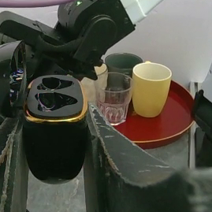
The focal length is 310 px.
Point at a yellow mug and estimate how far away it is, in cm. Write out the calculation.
Pixel: (151, 87)
Edges: (147, 116), (153, 62)
Size in pixels = sqrt((153 - 147)**2 + (116 - 62)**2) = 54 px
Real size ~ 11.9 cm
Distance from the camera = focal length * real size / size in pixels = 310 * 11.9 / 54 = 68.3 cm
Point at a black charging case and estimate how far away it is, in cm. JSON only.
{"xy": [54, 142], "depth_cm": 12.0}
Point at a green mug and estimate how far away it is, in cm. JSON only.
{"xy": [124, 63], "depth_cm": 75.5}
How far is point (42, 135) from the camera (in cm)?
11.8
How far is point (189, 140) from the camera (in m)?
0.616
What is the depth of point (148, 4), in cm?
33.0
